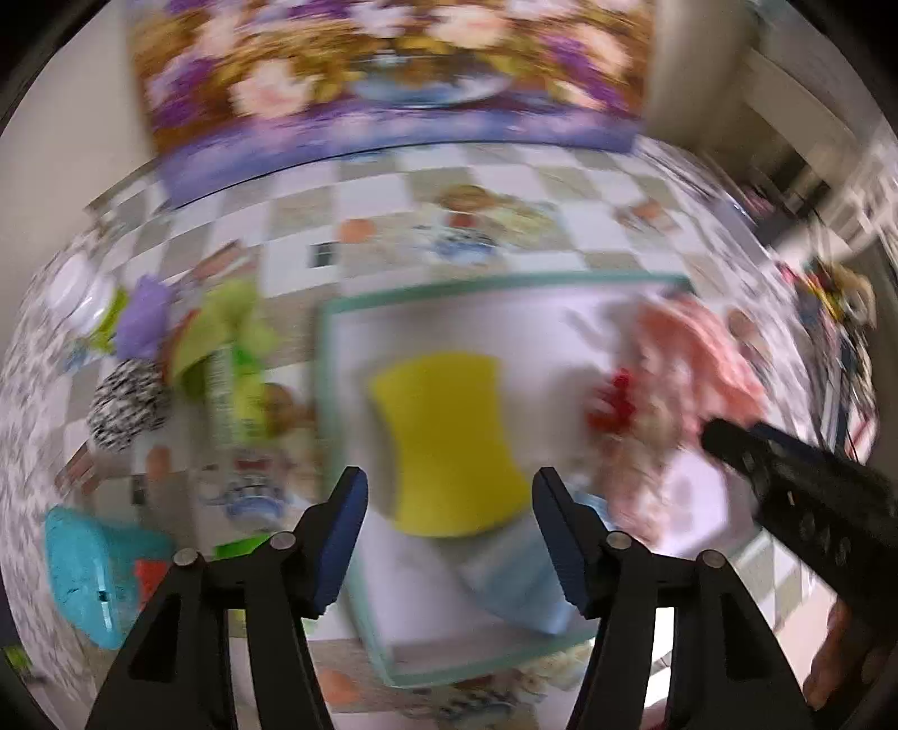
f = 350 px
> If a sheet were pulled sideways across the picture so it covered the yellow sponge before the red tuft, which side would it come from, left or right? Answer in JSON.
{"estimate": "left"}
> If someone blew on the pink-and-white striped fluffy cloth seen at x=696, y=359 from the side facing the middle of the photo, which way would it drift in the image, right or left? Answer in JSON.
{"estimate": "right"}
